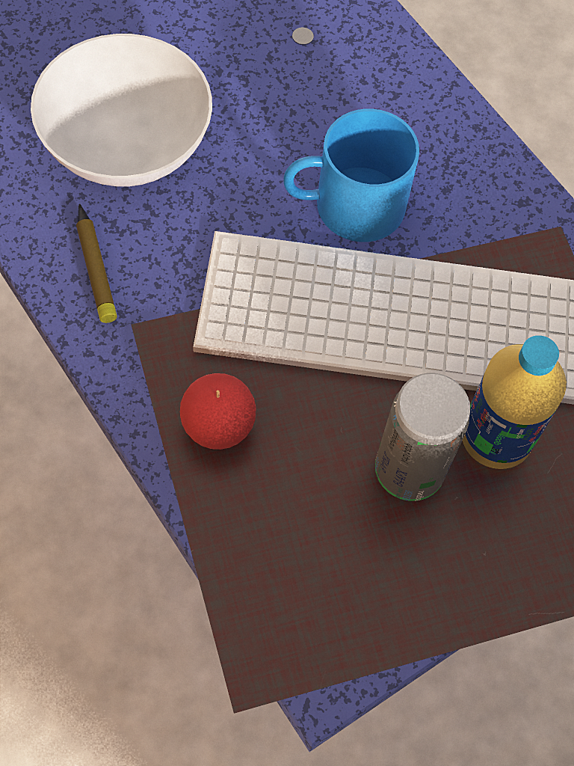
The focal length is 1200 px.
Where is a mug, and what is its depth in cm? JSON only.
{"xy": [363, 160], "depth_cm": 122.4}
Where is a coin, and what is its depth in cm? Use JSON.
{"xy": [303, 36], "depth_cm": 130.9}
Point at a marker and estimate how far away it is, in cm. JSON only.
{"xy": [96, 268], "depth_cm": 115.4}
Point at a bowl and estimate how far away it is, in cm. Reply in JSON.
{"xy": [122, 108], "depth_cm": 125.2}
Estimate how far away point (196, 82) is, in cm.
121.4
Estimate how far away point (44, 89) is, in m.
1.198
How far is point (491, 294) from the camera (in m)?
1.163
